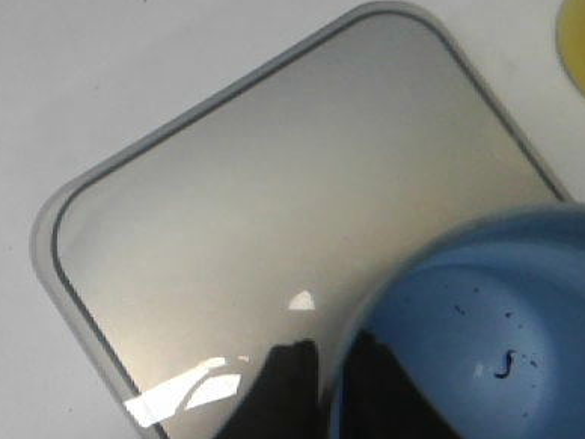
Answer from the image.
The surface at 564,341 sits 0.18 m from the camera.
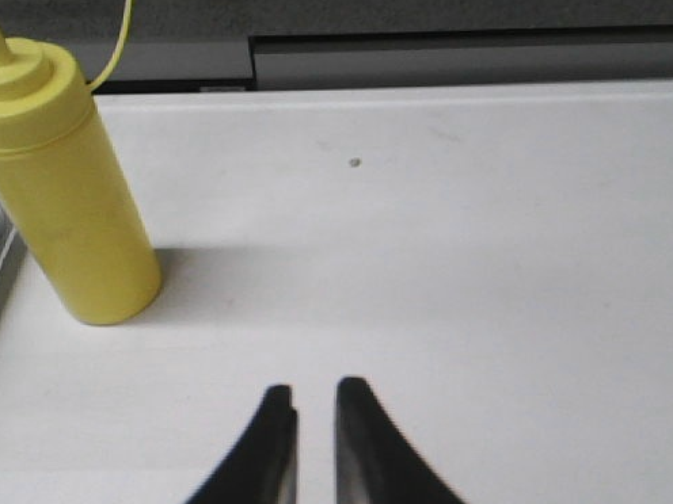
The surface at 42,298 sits 0.42 m from the camera.
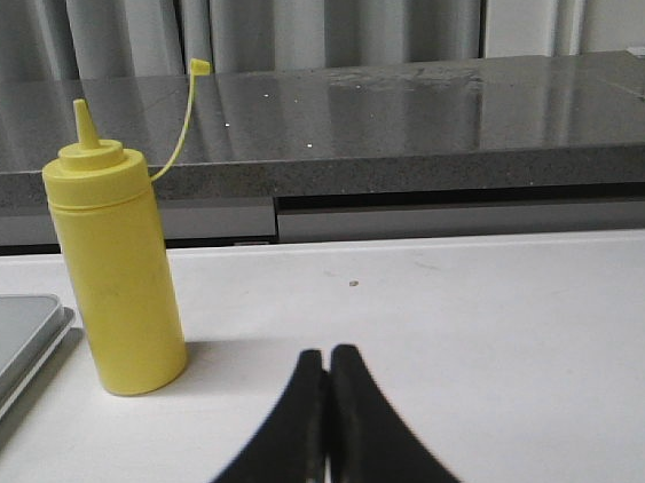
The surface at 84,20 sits 1.12 m from the camera.
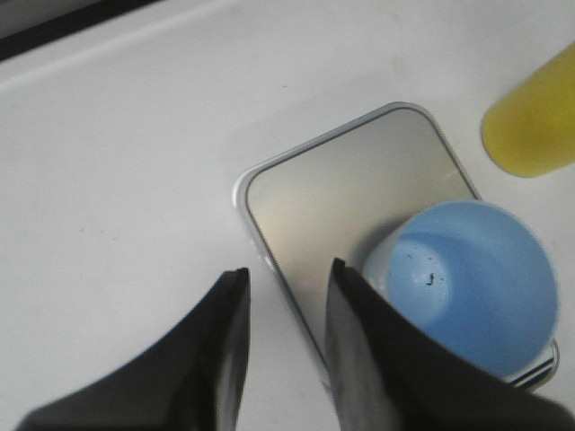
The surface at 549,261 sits 0.18 m from the camera.
